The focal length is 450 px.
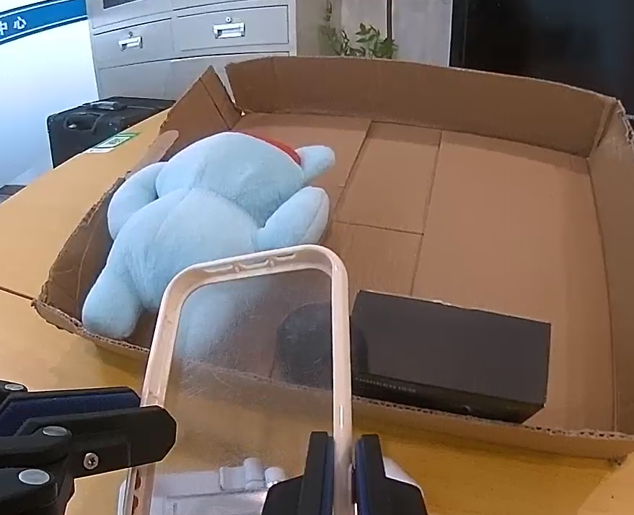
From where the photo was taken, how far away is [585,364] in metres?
0.275

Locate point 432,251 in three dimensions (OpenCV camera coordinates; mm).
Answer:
(94, -6, 357)

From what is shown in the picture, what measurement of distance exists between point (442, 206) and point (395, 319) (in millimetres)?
213

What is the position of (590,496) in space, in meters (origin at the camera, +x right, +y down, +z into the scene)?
(0.175, 0.146, 0.214)

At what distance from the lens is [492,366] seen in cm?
18.4

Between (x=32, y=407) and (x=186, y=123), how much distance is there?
15.20 inches

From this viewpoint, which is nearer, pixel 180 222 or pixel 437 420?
pixel 437 420

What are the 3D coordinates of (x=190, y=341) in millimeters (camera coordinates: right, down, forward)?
(-46, 30, 157)

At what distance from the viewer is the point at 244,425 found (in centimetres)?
13.8

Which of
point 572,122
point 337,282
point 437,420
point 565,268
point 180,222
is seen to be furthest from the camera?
point 572,122

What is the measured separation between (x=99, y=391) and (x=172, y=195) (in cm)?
19.6

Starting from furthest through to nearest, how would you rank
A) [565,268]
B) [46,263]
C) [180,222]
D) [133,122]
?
[133,122] > [46,263] > [565,268] > [180,222]

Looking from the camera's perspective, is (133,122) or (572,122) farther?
(133,122)

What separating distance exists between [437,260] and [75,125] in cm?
122.7

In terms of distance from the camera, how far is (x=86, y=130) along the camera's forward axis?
1.119 meters

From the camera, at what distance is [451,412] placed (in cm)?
20.7

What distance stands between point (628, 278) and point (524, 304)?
89 millimetres

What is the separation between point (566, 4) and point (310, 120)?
923 mm

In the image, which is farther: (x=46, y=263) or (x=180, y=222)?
(x=46, y=263)

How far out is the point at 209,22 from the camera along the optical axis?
46.17 inches

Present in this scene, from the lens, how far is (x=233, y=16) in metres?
1.144

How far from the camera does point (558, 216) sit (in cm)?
36.9

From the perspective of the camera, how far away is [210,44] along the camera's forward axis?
1.210 metres
